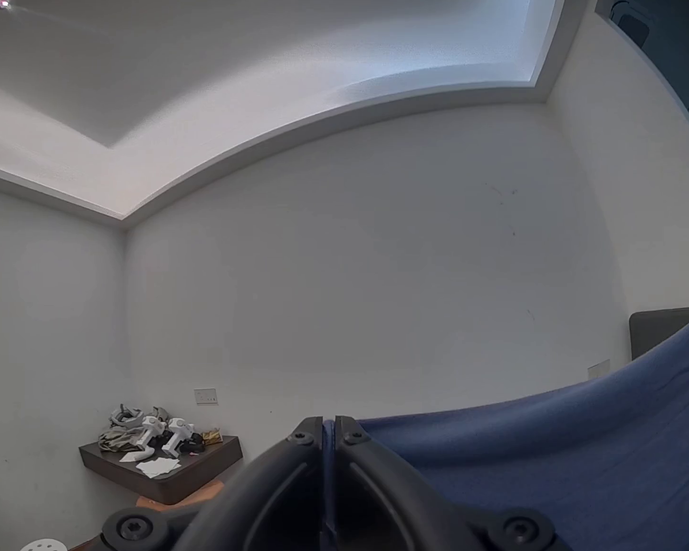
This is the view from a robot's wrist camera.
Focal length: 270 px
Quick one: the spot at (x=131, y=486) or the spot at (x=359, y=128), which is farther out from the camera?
That would be the spot at (x=359, y=128).
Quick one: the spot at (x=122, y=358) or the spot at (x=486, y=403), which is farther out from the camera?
That would be the spot at (x=122, y=358).
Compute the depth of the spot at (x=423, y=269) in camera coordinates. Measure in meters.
Estimated at 1.22 m.
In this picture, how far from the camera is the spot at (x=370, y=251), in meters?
Maybe 1.29 m.
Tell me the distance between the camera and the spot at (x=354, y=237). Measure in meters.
That's 1.32 m.
